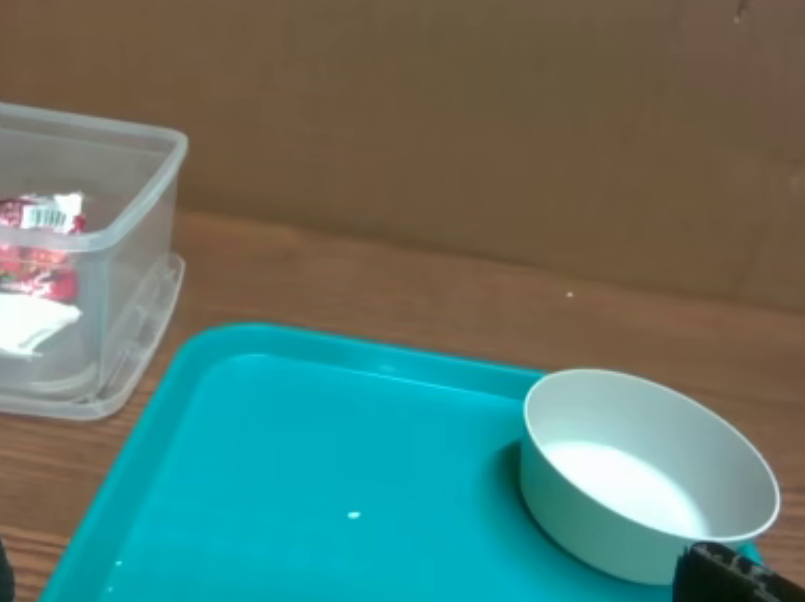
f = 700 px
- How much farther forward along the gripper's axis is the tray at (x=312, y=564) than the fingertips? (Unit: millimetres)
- about 152 mm
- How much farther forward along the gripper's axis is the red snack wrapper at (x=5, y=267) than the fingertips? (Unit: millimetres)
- about 227 mm
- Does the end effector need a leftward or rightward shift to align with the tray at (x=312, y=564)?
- left
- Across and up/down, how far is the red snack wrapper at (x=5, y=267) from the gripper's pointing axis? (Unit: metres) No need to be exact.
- 0.16 m left, then 0.04 m down
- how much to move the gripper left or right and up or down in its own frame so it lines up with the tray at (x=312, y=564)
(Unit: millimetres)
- 14 mm left, then 152 mm down
